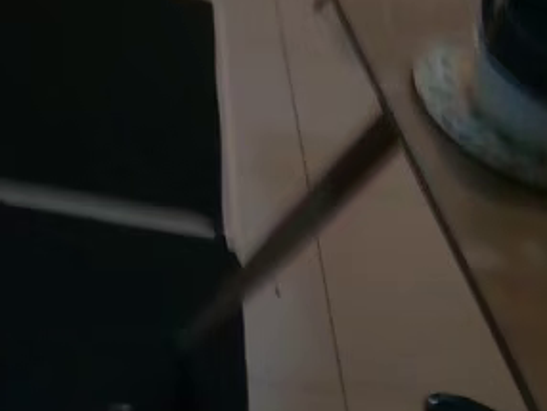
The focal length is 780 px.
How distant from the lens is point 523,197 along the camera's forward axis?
0.629 meters

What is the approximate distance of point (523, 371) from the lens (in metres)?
0.474

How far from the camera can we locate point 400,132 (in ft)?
2.136

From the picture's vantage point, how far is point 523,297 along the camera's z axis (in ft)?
1.745

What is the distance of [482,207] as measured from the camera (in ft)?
1.973

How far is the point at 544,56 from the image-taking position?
0.618 m

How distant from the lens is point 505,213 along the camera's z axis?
0.607 m

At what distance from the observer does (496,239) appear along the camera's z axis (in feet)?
1.878

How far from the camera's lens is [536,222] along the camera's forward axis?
610 mm
